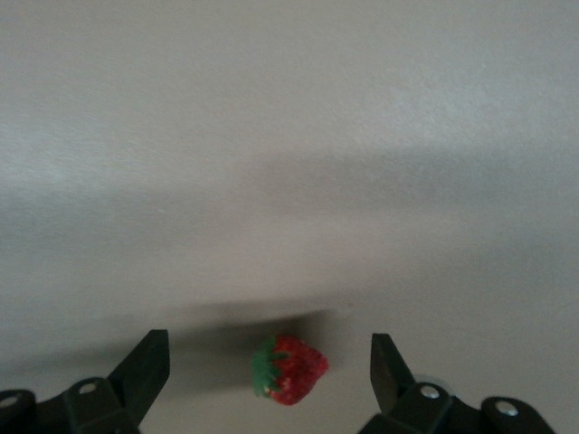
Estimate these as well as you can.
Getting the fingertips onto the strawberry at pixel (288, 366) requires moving 8 mm right, 3 mm down and 6 mm back.
